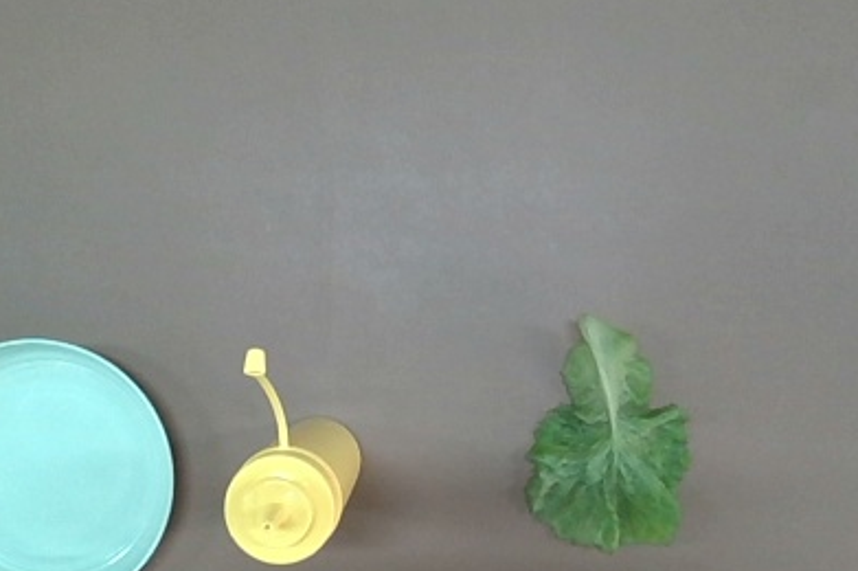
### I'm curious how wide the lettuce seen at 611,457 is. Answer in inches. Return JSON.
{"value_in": 4.2}

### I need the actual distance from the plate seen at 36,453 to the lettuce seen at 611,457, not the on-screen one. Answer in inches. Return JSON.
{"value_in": 16.5}

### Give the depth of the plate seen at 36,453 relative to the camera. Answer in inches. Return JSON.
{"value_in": 24.6}

